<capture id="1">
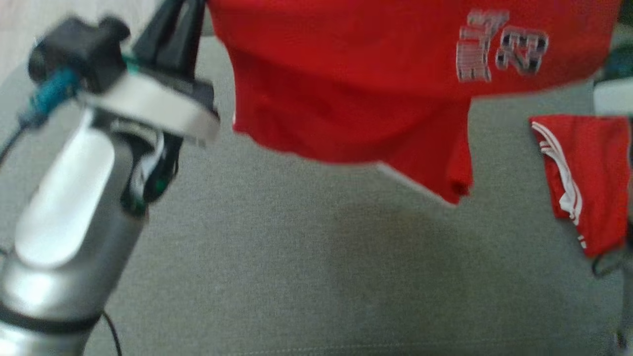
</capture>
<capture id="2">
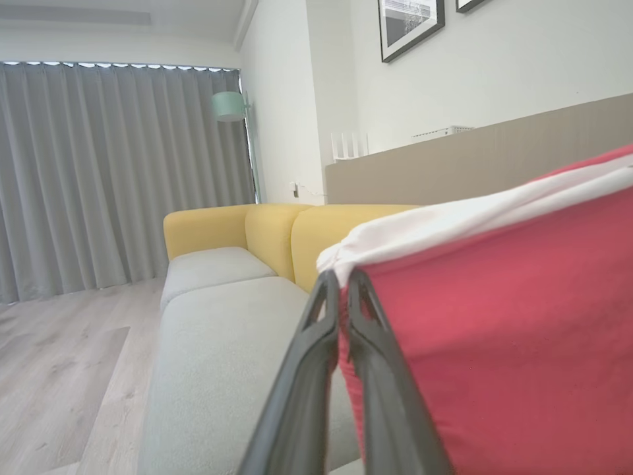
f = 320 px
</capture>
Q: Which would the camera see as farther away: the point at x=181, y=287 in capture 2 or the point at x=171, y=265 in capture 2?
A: The point at x=171, y=265 in capture 2 is more distant.
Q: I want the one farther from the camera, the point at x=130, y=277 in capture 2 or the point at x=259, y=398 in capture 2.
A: I'd go with the point at x=130, y=277 in capture 2.
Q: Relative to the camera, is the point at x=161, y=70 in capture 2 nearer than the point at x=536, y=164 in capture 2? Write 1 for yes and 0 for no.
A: 0
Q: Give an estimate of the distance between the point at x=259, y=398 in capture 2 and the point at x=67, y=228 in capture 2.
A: Just about 11.2 feet.
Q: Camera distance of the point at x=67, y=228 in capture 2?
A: It's 10.4 feet away.
